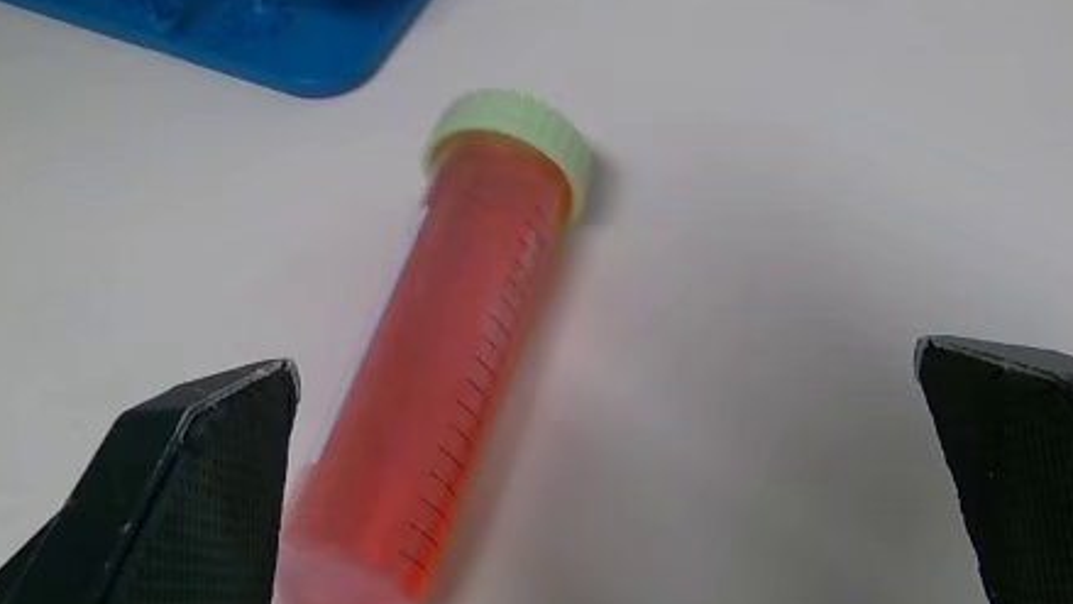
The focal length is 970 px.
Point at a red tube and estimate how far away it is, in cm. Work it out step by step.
Position in the image: (453, 407)
Edge pixels: (358, 366), (498, 418)
Apparent span = sqrt((498 - 358)**2 + (418 - 366)**2) = 149 px
Real span ~ 2.6 cm
Distance from the camera = focal length * real span / apparent span = 970 * 2.6 / 149 = 16.9 cm
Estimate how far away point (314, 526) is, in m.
0.153
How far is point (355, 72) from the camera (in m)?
0.229
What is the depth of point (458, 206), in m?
0.184
